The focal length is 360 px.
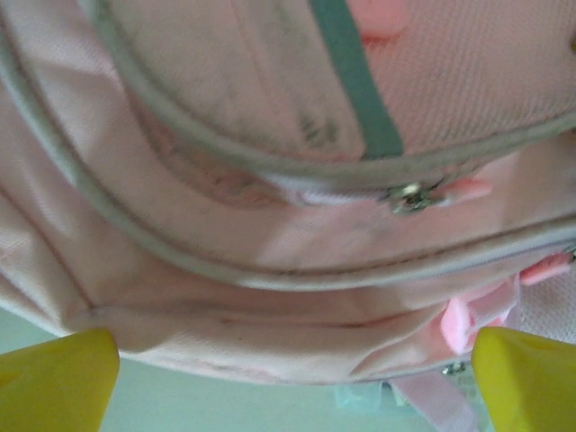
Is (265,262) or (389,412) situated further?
(389,412)

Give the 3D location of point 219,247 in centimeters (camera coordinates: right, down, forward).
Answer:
(-2.0, 0.9, 10.4)

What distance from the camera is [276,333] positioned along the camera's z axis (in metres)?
0.116

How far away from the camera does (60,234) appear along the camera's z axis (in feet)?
0.343

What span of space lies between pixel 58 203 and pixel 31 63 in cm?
3.9

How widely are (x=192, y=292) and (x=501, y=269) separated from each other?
0.109 meters

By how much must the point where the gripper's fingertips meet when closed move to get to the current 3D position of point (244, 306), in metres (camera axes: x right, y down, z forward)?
(-0.016, -0.005, 0.022)

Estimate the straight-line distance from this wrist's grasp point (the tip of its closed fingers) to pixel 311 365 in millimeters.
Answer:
32

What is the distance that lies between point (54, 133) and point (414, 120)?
0.318 ft

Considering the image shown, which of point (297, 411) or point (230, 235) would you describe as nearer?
point (230, 235)

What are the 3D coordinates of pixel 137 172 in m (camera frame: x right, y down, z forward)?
(-0.042, -0.012, 0.099)

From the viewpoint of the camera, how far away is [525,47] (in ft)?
0.336

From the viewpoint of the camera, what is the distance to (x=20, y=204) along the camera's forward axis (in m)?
0.104

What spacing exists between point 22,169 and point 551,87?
155 millimetres

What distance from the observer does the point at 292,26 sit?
3.54 inches

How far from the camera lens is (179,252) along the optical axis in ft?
0.335

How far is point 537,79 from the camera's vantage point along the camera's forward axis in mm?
101

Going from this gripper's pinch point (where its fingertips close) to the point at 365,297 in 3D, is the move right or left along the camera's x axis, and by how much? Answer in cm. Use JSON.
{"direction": "right", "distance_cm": 2.5}

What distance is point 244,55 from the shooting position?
0.294 feet

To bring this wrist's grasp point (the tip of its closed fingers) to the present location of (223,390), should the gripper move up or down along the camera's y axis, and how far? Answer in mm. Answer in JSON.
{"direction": "down", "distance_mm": 56}

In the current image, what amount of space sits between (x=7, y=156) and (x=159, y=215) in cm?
4.9

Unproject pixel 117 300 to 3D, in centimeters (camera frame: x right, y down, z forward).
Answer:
(-5.2, 2.6, 10.7)

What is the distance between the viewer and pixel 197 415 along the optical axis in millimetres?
178

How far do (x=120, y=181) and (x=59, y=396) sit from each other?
0.176ft
